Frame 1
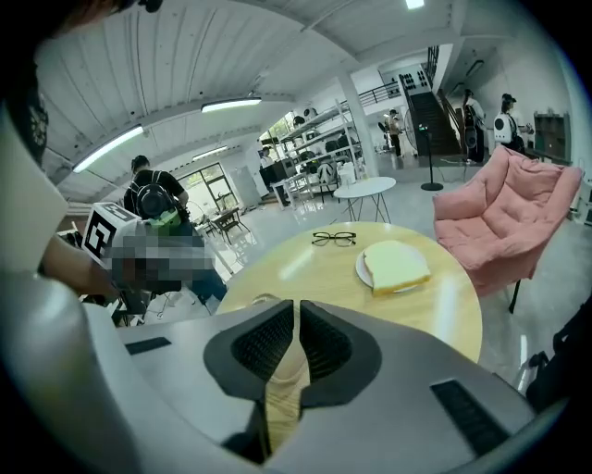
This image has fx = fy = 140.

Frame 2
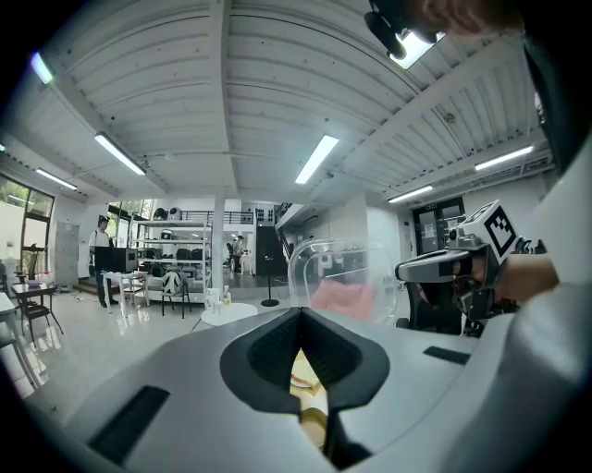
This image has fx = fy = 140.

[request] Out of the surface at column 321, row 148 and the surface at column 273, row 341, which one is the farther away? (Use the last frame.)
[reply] surface at column 321, row 148
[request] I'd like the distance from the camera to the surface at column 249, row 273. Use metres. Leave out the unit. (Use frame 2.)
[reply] 5.39
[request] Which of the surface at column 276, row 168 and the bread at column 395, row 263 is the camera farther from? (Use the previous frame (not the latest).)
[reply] surface at column 276, row 168
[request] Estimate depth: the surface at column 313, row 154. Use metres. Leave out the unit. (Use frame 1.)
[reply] 3.41
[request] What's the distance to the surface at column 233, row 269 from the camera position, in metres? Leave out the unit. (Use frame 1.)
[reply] 2.17
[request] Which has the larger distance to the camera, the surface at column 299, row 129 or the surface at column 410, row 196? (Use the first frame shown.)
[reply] surface at column 299, row 129
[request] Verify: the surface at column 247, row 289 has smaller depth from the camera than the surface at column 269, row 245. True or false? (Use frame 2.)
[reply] true
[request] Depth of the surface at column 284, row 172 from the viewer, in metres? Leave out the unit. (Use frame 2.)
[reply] 2.84
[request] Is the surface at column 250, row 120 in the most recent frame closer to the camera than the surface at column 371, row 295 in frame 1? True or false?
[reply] false
